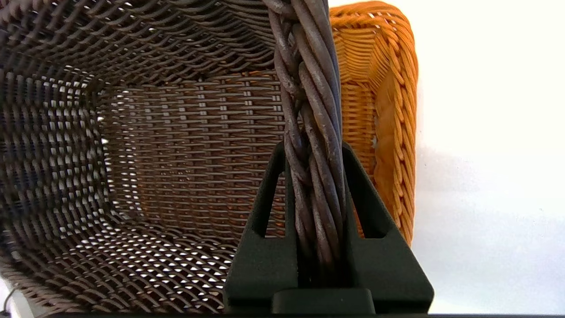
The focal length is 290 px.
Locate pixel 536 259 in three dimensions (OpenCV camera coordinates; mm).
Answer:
(227, 89, 254)

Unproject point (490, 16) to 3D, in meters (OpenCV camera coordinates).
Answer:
(0.187, -0.131, 0.256)

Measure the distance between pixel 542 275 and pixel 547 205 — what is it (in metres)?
0.063

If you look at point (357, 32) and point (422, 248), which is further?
point (422, 248)

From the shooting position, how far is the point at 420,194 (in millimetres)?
294

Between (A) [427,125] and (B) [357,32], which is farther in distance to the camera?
(A) [427,125]

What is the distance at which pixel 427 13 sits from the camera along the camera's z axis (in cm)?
27.8

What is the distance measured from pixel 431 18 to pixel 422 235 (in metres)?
0.218

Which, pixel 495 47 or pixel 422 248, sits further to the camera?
pixel 422 248

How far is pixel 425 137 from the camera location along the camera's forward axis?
0.288 metres

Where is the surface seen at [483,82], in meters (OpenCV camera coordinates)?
(0.185, -0.073, 0.262)

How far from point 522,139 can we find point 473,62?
0.082 m

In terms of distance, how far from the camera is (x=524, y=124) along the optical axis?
250 mm

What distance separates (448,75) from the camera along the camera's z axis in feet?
0.899

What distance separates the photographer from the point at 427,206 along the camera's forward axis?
29.2 cm

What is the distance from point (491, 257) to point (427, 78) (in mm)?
183

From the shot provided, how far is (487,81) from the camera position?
260mm

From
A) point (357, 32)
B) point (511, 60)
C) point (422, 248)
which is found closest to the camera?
point (357, 32)

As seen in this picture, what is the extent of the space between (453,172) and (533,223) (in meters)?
0.076

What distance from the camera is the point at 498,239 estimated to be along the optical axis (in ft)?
0.872

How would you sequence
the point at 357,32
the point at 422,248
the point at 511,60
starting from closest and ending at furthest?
1. the point at 357,32
2. the point at 511,60
3. the point at 422,248

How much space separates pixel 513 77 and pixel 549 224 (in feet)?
0.433

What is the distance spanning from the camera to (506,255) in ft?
0.865
